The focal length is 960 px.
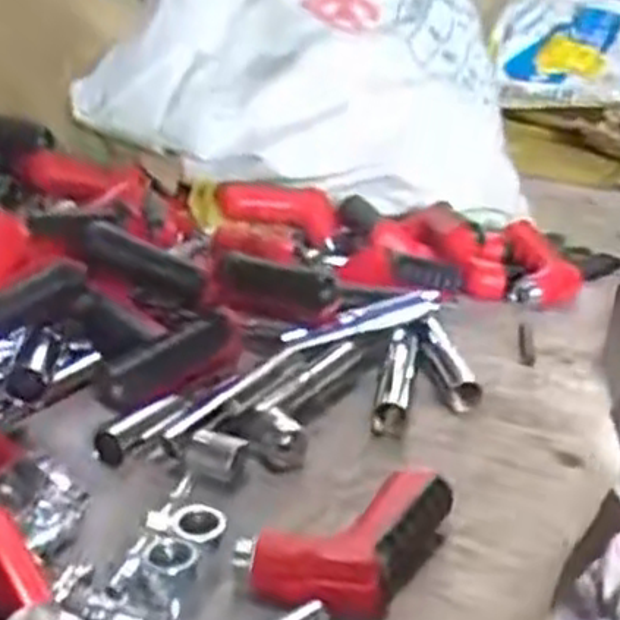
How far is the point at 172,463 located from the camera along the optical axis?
0.632 metres

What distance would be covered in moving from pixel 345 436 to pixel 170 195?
50.6cm

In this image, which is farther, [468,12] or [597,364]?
[468,12]

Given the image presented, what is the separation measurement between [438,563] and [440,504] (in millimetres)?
35

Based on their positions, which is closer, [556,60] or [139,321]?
[139,321]

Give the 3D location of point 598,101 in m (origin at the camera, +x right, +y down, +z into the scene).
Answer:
(0.509, -0.366, 1.690)

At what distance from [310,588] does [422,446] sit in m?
0.195

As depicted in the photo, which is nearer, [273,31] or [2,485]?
[2,485]

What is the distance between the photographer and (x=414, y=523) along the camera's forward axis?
534 mm

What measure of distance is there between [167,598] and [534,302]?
54.9cm

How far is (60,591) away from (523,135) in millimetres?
1417

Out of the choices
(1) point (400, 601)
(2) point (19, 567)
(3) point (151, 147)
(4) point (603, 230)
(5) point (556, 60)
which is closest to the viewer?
(2) point (19, 567)

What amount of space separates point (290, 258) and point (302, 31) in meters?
0.528

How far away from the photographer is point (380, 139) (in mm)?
1130

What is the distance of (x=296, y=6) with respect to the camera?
4.130 feet

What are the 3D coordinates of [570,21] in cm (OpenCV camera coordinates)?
(51.4, -56.6, 190.1)

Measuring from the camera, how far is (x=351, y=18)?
1.218m

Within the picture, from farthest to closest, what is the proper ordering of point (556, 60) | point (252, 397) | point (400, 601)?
point (556, 60) → point (252, 397) → point (400, 601)

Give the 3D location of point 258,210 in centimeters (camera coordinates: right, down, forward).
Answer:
(-5.5, -10.7, 104.8)

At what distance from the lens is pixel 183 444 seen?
0.633 m

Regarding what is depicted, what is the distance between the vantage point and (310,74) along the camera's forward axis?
1.093m

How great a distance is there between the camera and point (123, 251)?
774mm

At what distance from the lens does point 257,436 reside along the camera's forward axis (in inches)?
27.02
